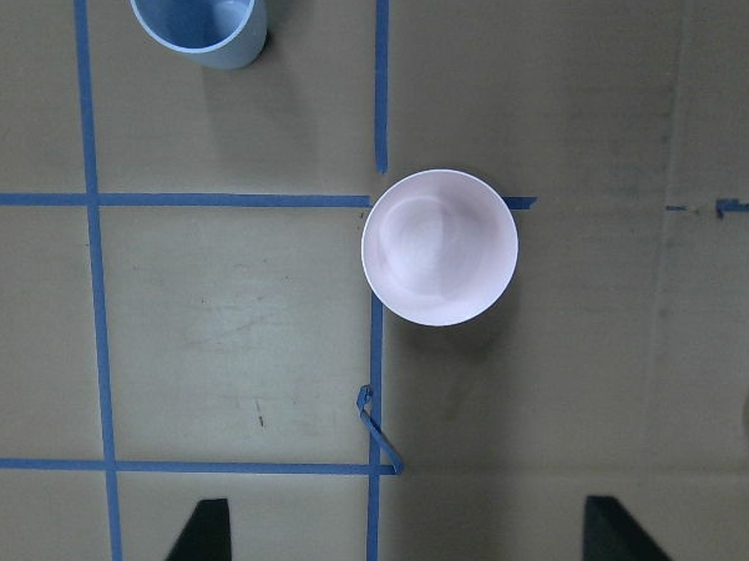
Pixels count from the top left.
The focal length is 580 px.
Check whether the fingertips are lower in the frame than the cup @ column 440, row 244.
yes

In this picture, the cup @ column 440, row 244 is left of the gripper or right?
right

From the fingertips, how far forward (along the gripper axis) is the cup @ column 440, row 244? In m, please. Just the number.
0.33

